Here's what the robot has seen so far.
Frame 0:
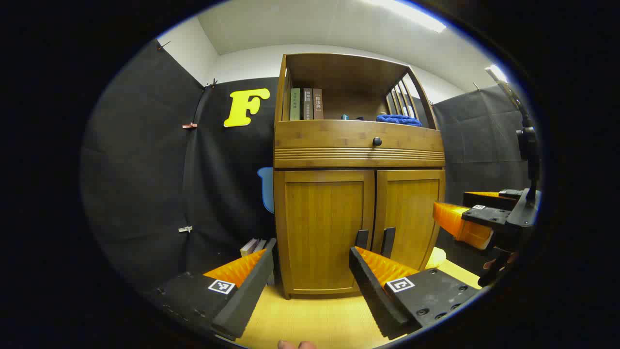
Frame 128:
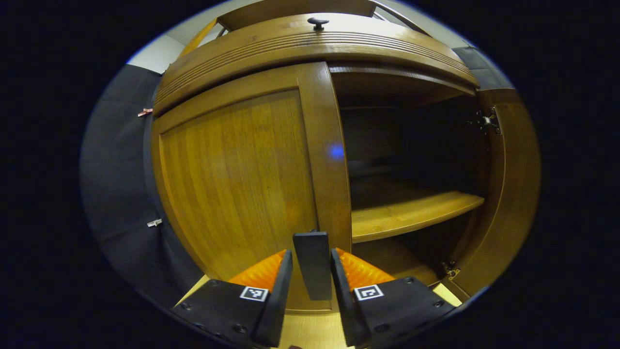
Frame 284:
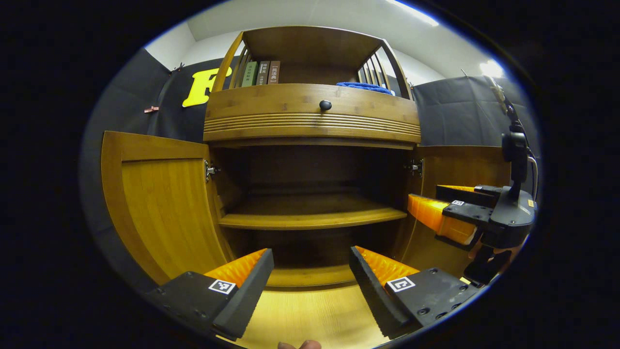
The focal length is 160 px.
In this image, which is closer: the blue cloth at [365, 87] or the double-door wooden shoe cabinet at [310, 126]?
I'd say the double-door wooden shoe cabinet.
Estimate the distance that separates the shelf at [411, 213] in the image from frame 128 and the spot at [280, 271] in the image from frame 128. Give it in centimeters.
It's about 21.1 cm.
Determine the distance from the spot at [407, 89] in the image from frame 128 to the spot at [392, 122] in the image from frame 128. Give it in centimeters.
Somewhere around 31.8 cm.
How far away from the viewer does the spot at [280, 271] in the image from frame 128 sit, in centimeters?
Maybe 9.3 cm.
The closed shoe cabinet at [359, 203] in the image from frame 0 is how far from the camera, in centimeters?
40.1 cm, roughly.
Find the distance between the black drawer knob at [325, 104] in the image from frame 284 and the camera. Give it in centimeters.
28.5 cm from the camera.
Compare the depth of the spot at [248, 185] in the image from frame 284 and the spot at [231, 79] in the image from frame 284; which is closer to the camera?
The spot at [231, 79] in the image from frame 284 is nearer the lens.
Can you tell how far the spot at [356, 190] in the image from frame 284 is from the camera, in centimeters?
Looks like 72.9 cm.
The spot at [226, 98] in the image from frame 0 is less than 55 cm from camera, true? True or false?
False
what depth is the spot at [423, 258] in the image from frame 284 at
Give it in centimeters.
28.3 cm or so.
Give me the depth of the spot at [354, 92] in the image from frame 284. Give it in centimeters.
Estimated at 30.5 cm.
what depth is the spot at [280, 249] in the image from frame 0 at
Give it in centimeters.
41.0 cm from the camera.
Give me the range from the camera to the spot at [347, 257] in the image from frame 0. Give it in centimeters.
It's 40.3 cm away.
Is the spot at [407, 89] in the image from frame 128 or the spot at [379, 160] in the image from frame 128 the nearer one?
The spot at [407, 89] in the image from frame 128, by the look of it.
